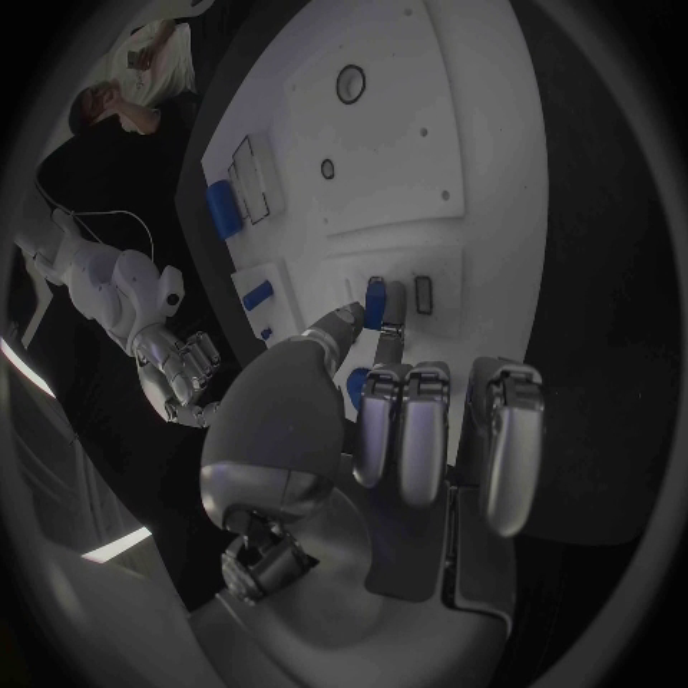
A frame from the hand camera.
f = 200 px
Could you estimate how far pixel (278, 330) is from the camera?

256 mm

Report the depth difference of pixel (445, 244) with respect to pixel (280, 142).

-25 mm

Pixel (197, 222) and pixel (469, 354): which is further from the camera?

pixel (197, 222)

